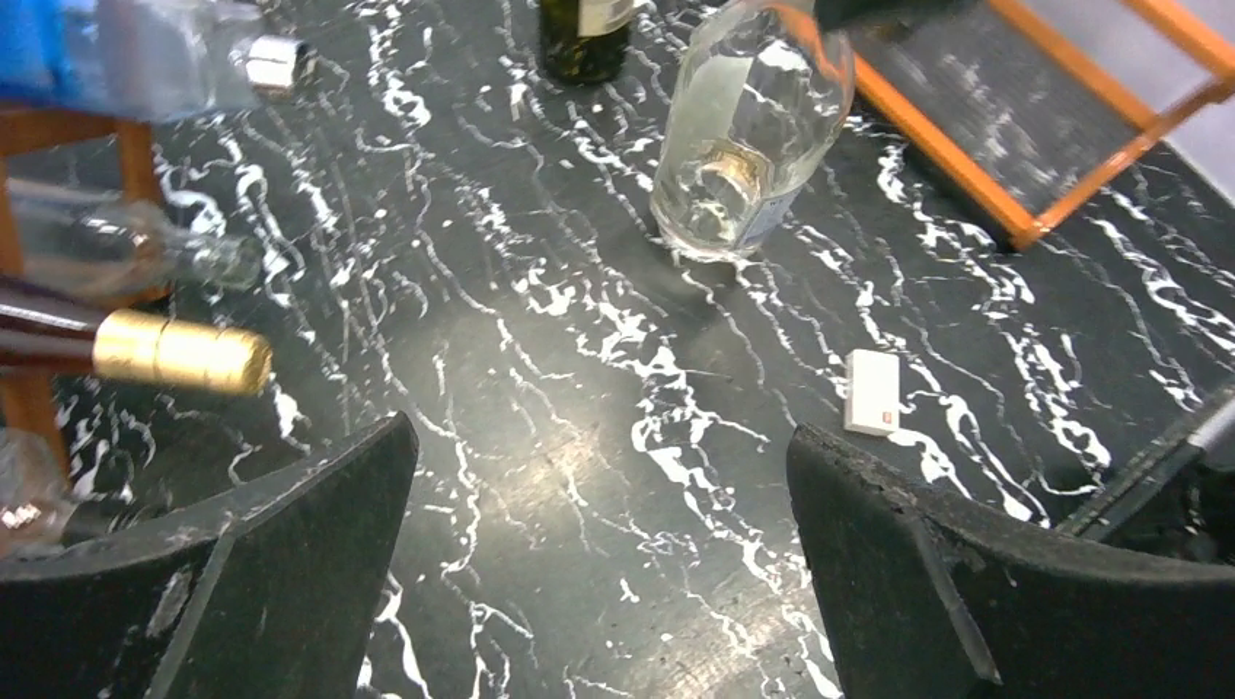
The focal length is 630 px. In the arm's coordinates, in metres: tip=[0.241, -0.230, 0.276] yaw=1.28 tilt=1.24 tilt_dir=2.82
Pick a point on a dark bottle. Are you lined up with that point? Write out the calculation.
Dark bottle: at (589, 57)
Spot straight below the gripper: (561, 532)
Gap right in the image ≈ 0.010 m
Gap up in the image ≈ 0.352 m
Image right, in the arm's axes = (cos(yaw), sin(yaw)) = (cos(1.28), sin(1.28)) = (0.287, 0.958)
Image up, in the arm's axes = (-sin(yaw), cos(yaw)) = (-0.958, 0.287)
Move = gap right × image right + gap up × image up = 0.010 × (0.287, 0.958) + 0.352 × (-0.958, 0.287) = (-0.334, 0.111) m
New position = tip + move = (0.241, -0.230) + (-0.334, 0.111) = (-0.093, -0.119) m
Distance to move = √((-0.334)² + 0.111²) = 0.352 m
Lined up (within 0.02 m)? 0.352 ≥ 0.02, so no
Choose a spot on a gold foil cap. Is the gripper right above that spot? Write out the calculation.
Gold foil cap: at (156, 350)
Spot straight below the gripper: (561, 532)
Gap right in the image ≈ -0.182 m
Gap up in the image ≈ 0.060 m
Image right, in the arm's axes = (cos(yaw), sin(yaw)) = (cos(1.28), sin(1.28)) = (0.287, 0.958)
Image up, in the arm's axes = (-sin(yaw), cos(yaw)) = (-0.958, 0.287)
Move = gap right × image right + gap up × image up = -0.182 × (0.287, 0.958) + 0.060 × (-0.958, 0.287) = (-0.110, -0.157) m
New position = tip + move = (0.241, -0.230) + (-0.110, -0.157) = (0.131, -0.387) m
Distance to move = √((-0.110)² + (-0.157)²) = 0.192 m
Lined up (within 0.02 m)? 0.192 ≥ 0.02, so no
